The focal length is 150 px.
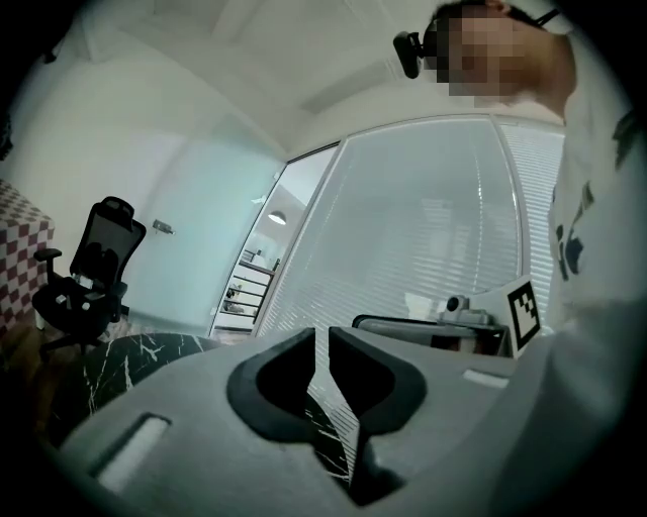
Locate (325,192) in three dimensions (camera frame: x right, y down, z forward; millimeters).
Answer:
(13, -465, 1062)

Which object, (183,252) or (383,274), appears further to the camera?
(183,252)

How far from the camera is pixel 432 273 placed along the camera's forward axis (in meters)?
0.496

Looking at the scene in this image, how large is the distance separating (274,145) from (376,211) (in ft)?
5.798

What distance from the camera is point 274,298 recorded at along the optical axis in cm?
94.0

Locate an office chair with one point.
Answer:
(86, 268)

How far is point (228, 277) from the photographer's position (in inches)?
64.19

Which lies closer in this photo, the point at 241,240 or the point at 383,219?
the point at 383,219

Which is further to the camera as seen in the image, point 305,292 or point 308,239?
point 308,239

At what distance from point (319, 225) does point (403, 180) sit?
553 millimetres

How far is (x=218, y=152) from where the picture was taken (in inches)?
49.24

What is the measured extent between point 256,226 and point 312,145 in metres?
1.173

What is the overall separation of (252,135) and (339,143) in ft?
3.555

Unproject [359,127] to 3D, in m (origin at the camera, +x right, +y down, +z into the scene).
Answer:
(0.329, -1.172, 1.130)

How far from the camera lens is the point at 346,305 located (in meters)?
0.645

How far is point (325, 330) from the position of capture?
2.141ft

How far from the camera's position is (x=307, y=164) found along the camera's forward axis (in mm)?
1690

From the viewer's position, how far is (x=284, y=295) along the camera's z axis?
0.898 m
